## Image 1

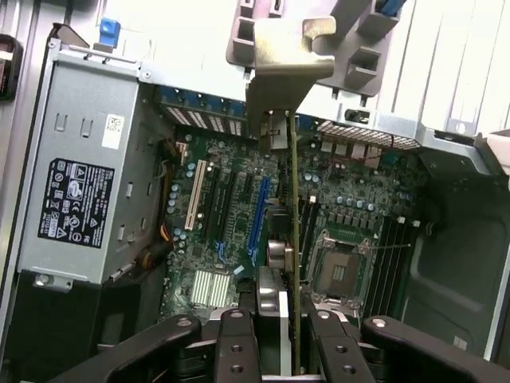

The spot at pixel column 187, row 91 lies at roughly 268 mm from the camera.
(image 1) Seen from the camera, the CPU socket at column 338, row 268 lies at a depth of 401 mm.
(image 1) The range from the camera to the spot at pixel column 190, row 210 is 379 mm.
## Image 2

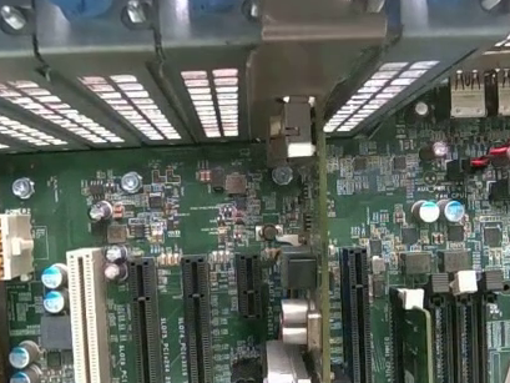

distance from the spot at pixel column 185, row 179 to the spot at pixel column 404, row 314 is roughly 98 mm
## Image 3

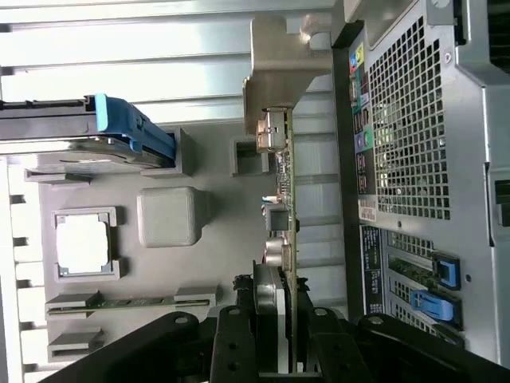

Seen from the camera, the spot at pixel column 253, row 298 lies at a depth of 126 mm.
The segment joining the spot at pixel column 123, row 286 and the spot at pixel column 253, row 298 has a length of 208 mm.
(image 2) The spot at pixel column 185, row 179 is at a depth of 193 mm.
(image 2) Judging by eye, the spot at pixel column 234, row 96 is 124 mm from the camera.
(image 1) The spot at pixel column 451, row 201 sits 353 mm from the camera.
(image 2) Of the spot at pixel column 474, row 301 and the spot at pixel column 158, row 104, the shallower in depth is the spot at pixel column 158, row 104.
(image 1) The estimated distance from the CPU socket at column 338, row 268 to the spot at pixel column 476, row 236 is 156 mm.
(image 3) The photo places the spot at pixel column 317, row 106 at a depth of 298 mm.
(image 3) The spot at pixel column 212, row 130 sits 293 mm from the camera.
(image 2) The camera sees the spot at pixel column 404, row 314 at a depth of 180 mm.
